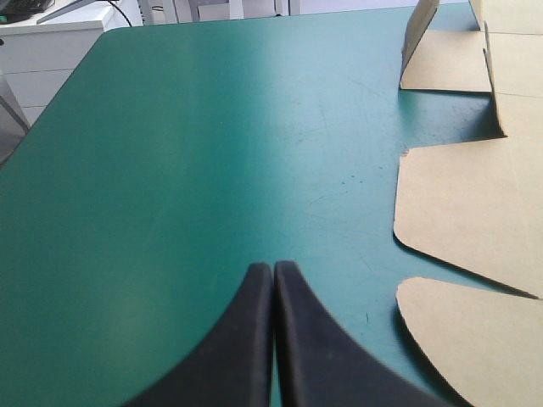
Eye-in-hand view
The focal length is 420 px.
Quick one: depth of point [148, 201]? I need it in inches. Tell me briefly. Along the camera's viewing axis, point [148, 201] is 15.8 in out.
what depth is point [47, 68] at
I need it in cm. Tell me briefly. Along the camera's viewing axis, point [47, 68] is 144.7 cm out.
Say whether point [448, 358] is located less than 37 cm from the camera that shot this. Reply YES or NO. YES
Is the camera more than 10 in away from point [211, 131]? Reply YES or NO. YES
